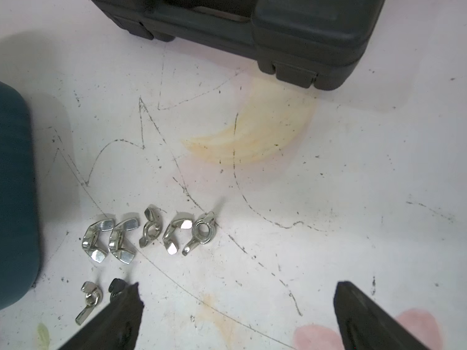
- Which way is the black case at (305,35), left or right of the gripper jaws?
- right
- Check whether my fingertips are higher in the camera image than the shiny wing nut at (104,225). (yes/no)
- no
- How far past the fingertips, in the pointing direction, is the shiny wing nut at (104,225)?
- 9.3 cm
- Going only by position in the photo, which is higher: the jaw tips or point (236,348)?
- the jaw tips
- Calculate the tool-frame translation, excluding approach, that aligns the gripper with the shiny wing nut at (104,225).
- 12.7 cm to the left / 3.9 cm down
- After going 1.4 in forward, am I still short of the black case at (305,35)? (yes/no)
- yes
